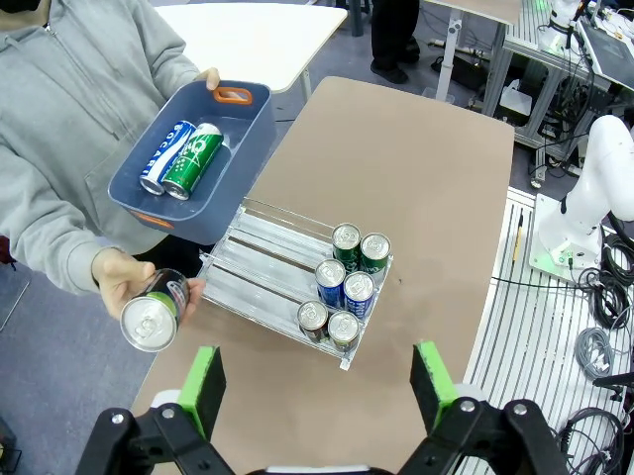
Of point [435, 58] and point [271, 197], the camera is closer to point [271, 197].
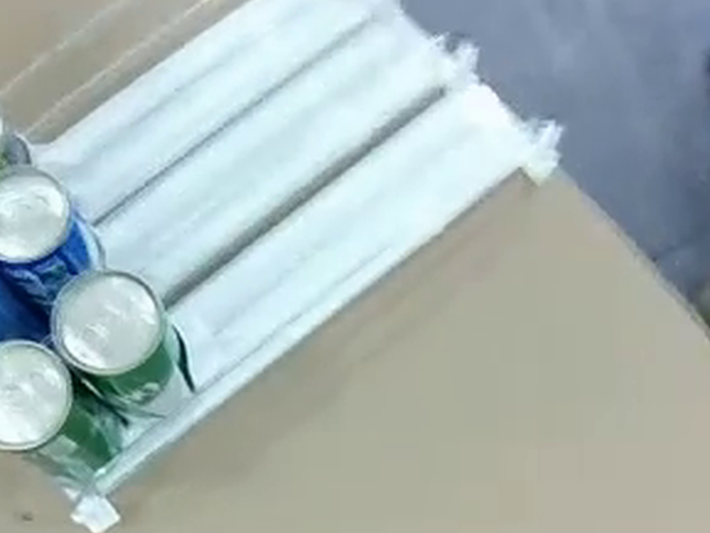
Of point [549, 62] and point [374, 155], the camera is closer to point [374, 155].
